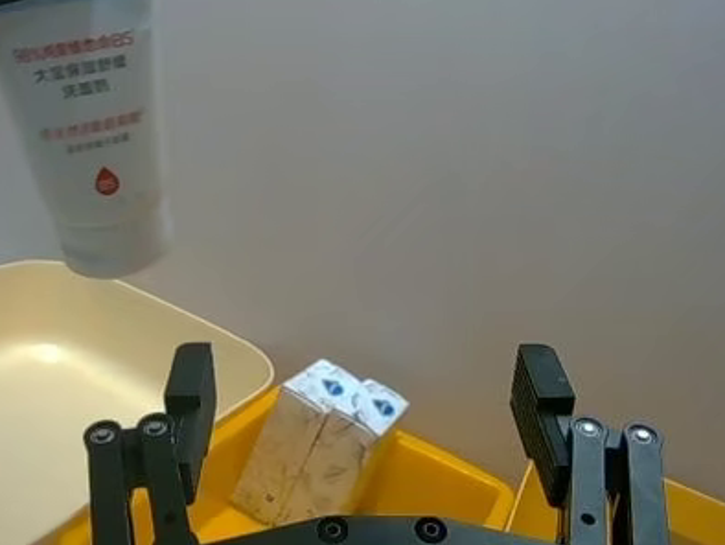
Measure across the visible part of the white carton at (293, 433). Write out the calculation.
Real size: about 11.3 cm
Edges: (243, 508), (339, 366)
Size in pixels = sqrt((339 - 243)^2 + (508 - 366)^2) = 171 px
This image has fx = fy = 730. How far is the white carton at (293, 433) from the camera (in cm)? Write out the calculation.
Distance from the camera = focal length * real size / size in pixels = 730 * 11.3 / 171 = 48.2 cm
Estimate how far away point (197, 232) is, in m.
0.579
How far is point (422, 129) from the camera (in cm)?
49.0
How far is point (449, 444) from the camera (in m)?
0.508
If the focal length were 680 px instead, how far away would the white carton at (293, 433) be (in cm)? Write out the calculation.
Distance from the camera = focal length * real size / size in pixels = 680 * 11.3 / 171 = 44.9 cm
